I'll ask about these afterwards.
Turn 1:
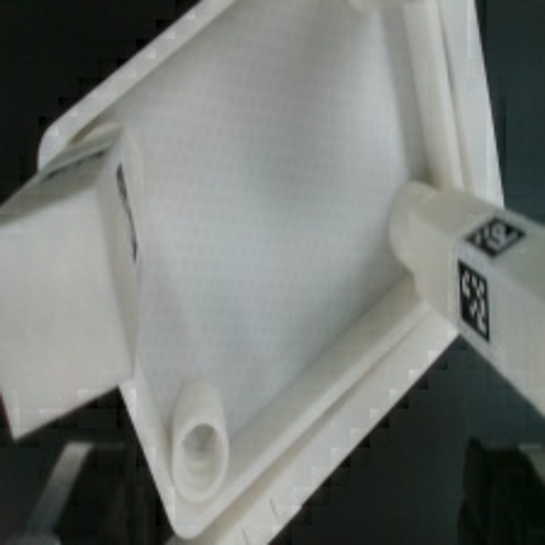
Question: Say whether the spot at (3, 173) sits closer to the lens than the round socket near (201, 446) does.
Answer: yep

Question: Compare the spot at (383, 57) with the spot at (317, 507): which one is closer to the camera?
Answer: spot at (383, 57)

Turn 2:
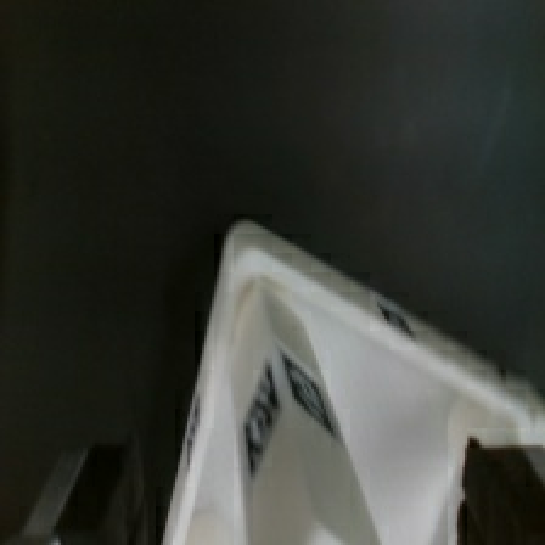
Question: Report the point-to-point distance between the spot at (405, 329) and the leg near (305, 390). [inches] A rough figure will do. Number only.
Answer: 5

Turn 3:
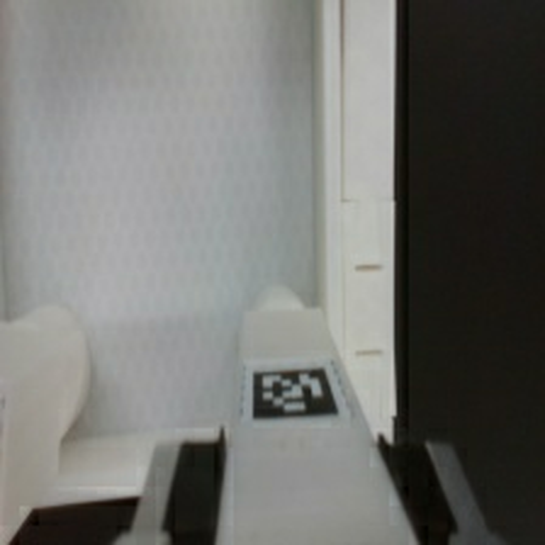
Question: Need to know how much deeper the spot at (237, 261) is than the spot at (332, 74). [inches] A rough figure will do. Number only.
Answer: 1

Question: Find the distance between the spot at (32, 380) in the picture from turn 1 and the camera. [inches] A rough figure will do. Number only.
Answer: 4

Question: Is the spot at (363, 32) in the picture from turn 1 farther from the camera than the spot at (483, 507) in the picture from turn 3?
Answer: yep

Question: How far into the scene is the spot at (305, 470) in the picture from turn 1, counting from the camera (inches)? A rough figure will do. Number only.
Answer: 10

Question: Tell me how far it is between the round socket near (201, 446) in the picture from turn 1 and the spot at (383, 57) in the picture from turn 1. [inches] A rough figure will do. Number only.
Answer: 7

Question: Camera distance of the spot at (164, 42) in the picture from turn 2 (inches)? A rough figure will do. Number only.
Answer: 8

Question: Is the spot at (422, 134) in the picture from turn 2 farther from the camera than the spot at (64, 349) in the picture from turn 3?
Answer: yep

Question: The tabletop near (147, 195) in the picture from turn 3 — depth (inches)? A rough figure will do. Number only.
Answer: 7

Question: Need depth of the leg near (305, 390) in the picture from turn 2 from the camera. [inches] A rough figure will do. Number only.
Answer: 6

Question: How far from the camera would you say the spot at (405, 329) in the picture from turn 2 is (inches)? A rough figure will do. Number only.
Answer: 10

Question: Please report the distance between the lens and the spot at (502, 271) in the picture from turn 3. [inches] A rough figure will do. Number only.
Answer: 8

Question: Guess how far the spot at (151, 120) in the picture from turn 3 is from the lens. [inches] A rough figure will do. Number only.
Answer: 7

